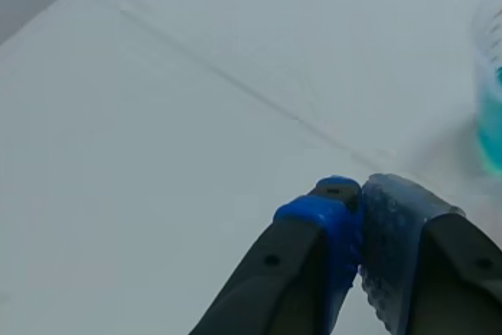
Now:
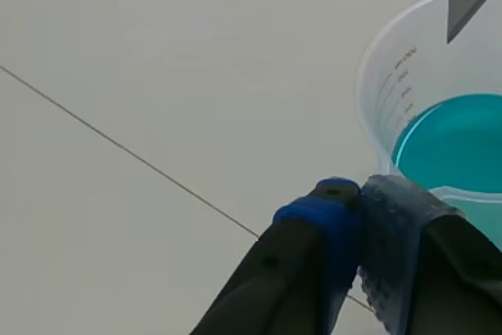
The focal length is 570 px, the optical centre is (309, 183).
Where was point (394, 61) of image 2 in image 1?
[491, 15]
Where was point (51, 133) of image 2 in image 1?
[181, 74]
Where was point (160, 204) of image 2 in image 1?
[276, 131]
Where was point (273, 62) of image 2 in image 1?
[374, 28]
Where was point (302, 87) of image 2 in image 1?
[398, 48]
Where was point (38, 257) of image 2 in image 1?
[170, 167]
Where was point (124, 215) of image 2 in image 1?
[245, 139]
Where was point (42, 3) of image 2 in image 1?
out of view
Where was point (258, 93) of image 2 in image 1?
[361, 51]
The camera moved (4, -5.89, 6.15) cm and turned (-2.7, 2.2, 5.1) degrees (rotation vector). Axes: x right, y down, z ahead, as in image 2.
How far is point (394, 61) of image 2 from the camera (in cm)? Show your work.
In image 1: (491, 15)
Lens distortion: small
Without the rotation = (491, 15) rotated by (2.7, -2.2, -5.1) degrees = (453, -27)
Shift in y = -27 - 61 = -88 px
Pixels from centre = -27 - 183 = -210 px
Depth = (focal length * move down - pixels from centre * move ahead) / shift = (570 * (-5.89) - (-210) * 6.15) / (-88) = (-3357.3 - (-1291.5)) / (-88) = -2065.8 / (-88) = 23.5 cm
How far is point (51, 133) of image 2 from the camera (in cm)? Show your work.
In image 1: (181, 74)
Lens distortion: small
Without the rotation = (181, 74) rotated by (2.7, -2.2, -5.1) degrees = (146, 58)
Shift in x = 146 - 51 = 95 px
Pixels from centre = 146 - 309 = -163 px
Depth = (focal length * move right - pixels from centre * move ahead) / shift = (570 * 4 - (-163) * 6.15) / 95 = (2280 - (-1002.45)) / 95 = 3282.45 / 95 = 34.6 cm
